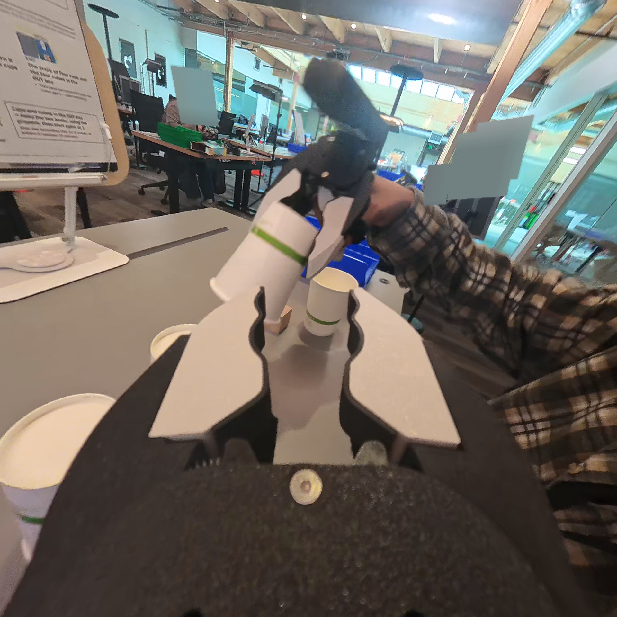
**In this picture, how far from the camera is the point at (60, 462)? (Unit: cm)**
15.4

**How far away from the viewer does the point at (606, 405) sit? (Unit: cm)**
27.1

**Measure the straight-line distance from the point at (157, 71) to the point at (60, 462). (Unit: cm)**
602.2

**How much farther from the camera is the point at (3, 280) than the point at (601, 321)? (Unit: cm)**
9.2

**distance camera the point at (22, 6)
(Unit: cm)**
33.6

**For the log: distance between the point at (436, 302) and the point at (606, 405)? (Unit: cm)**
20.7

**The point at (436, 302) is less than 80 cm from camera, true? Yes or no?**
Yes

